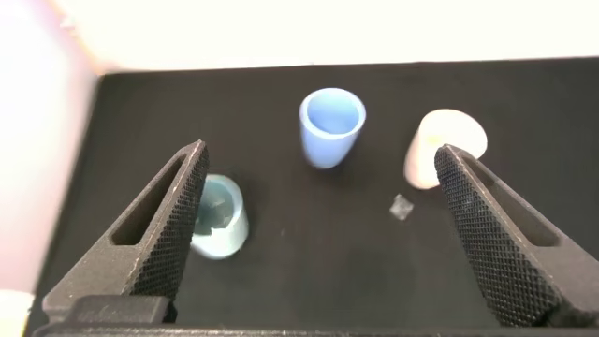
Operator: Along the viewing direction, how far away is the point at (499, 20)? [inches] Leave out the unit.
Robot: 20.4
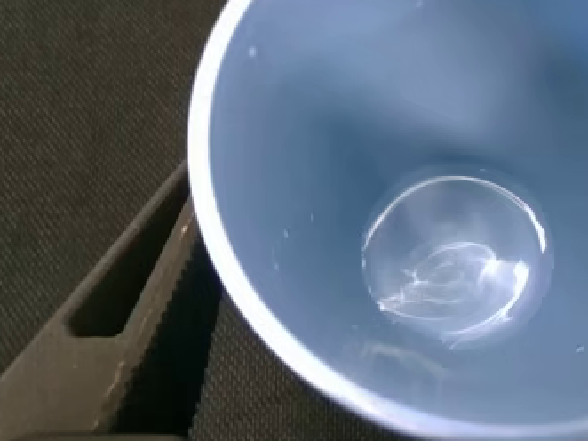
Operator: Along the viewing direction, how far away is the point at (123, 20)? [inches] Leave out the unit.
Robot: 8.2
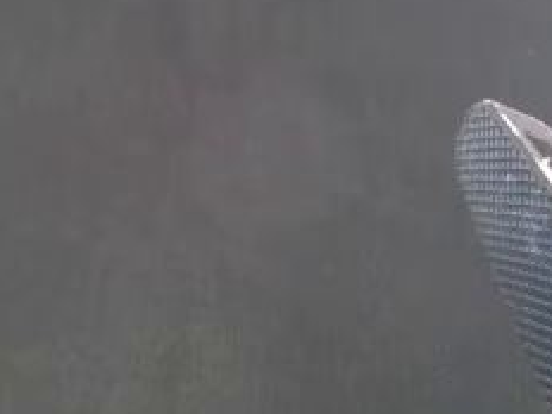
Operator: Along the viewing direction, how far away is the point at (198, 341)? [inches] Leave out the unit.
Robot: 12.9
